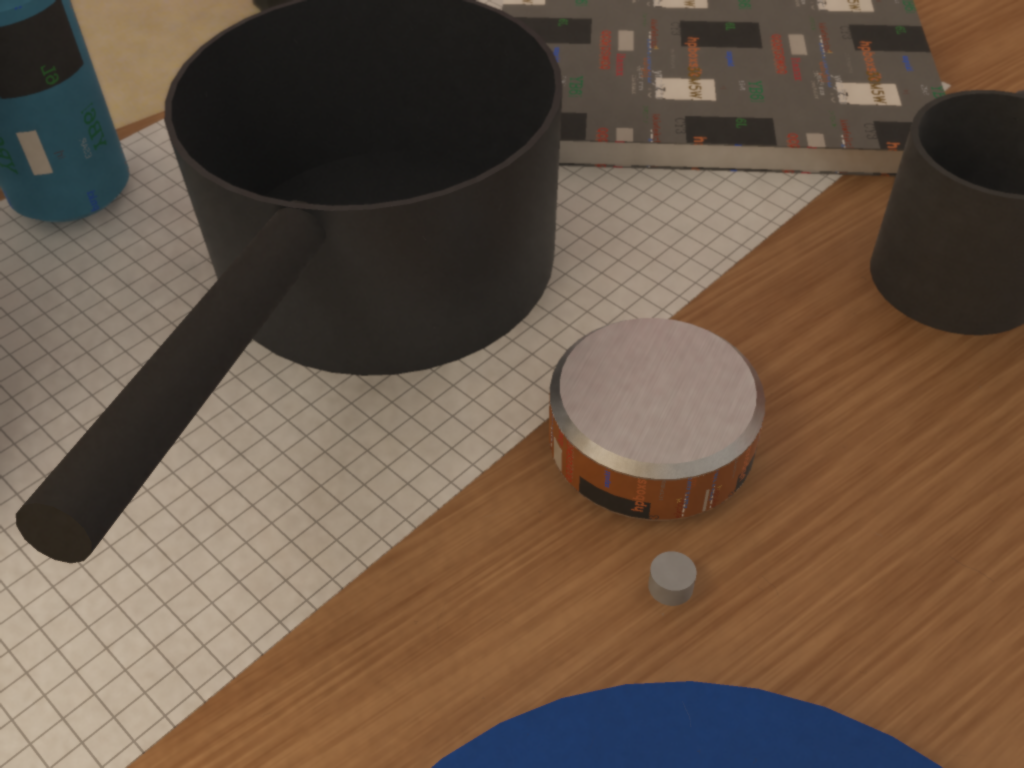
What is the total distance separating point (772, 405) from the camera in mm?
461

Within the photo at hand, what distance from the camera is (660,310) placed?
50.0 cm

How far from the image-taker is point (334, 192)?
55.7cm

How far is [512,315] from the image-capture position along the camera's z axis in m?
0.486

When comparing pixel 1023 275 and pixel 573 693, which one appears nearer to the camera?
pixel 573 693

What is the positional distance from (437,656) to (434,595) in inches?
0.99

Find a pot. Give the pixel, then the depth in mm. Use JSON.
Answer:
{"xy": [372, 266], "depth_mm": 425}

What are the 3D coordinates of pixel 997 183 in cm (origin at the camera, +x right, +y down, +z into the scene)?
(23.1, -9.6, 50.9)

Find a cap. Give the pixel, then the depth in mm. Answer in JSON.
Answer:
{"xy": [672, 578], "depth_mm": 391}

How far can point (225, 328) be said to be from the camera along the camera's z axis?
0.347m

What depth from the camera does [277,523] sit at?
1.388 ft

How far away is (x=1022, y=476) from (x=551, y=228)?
0.739 ft

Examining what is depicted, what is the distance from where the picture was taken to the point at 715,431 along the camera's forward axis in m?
0.405

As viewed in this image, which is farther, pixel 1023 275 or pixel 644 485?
pixel 1023 275

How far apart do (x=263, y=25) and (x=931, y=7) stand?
0.429 metres

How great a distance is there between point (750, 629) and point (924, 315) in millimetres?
186

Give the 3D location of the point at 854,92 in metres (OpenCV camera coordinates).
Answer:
(0.188, -0.160, 0.587)

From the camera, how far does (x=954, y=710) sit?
36.7 cm

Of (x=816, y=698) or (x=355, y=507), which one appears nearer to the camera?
(x=816, y=698)
